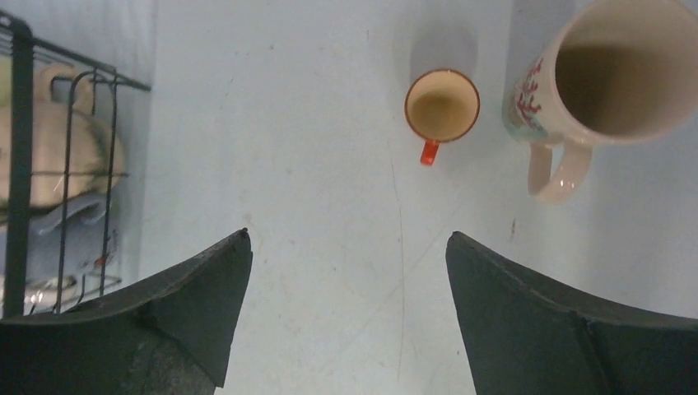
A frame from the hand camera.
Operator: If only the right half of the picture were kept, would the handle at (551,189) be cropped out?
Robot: No.
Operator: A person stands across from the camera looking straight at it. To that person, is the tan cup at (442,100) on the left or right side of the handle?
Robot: Right.
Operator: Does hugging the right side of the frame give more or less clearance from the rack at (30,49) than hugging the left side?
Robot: More.
